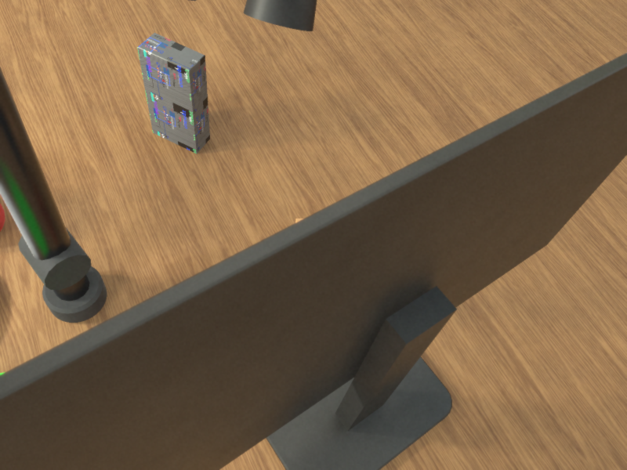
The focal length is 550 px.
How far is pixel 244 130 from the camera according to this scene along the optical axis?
89.8 cm

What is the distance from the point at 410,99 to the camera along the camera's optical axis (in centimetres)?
98.7

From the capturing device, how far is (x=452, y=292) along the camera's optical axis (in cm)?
52.7

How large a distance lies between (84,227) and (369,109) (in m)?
0.508

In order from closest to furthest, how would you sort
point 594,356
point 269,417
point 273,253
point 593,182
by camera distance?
point 273,253 < point 269,417 < point 593,182 < point 594,356

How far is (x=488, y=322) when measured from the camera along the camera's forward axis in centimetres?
75.5

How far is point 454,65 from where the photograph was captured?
3.457ft

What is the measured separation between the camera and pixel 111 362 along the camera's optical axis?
0.672 ft

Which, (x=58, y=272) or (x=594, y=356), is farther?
(x=594, y=356)

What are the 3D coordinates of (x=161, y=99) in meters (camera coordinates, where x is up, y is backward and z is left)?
(0.198, -0.796, 0.222)

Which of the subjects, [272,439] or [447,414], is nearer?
[272,439]

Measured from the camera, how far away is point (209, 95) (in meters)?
0.933

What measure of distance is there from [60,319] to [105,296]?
0.059 meters

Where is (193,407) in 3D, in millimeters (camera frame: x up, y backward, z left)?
(-97, -307, 68)

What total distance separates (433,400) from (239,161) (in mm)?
455

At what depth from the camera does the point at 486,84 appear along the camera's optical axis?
1.034 meters

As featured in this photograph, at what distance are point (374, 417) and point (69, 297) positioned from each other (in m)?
0.394
